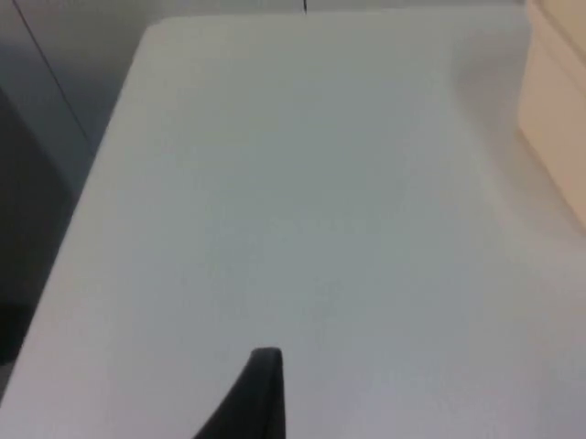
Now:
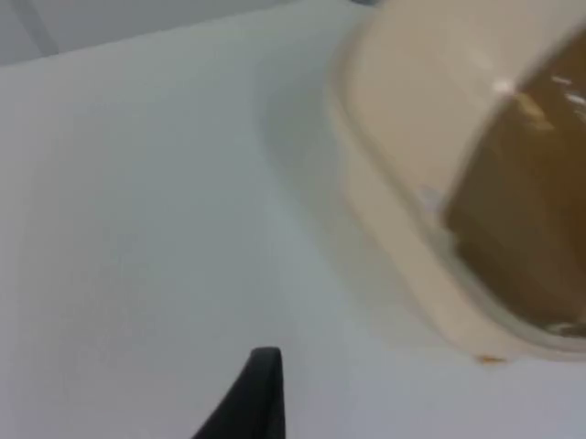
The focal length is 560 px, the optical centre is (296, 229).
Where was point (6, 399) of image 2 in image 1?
[230, 199]
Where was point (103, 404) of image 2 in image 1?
[297, 216]
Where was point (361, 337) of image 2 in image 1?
[511, 220]
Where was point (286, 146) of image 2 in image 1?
[473, 97]
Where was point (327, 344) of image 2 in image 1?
[481, 218]
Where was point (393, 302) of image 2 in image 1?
[543, 204]
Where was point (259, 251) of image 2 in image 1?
[437, 153]
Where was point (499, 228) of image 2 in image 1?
out of view
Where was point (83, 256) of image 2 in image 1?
[304, 133]
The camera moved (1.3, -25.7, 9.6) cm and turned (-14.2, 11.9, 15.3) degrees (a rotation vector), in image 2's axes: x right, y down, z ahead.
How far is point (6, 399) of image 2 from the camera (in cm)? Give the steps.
Same point in image 1: (230, 199)
Lens distortion: small
With the camera's turn undone = (230, 199) rotated by (14.2, -11.9, -15.3) degrees = (77, 88)
Disparity in y = 88 − 399 = -311 px
Pixels from centre = 88 − 229 = -141 px
Depth = (focal length × move down − pixels from centre × move ahead) ÷ disparity = (560 × (-25.7) − (-141) × 9.6) ÷ (-311) = (-14392 − (-1353.6)) ÷ (-311) = -13038.4 ÷ (-311) = 41.9 cm
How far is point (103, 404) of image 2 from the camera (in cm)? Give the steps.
Same point in image 1: (297, 216)
Lens distortion: small
With the camera's turn undone = (297, 216) rotated by (14.2, -11.9, -15.3) degrees = (155, 89)
Disparity in y = 89 − 404 = -315 px
Pixels from centre = 89 − 229 = -140 px
Depth = (focal length × move down − pixels from centre × move ahead) ÷ disparity = (560 × (-25.7) − (-140) × 9.6) ÷ (-315) = (-14392 − (-1344)) ÷ (-315) = -13048 ÷ (-315) = 41.4 cm
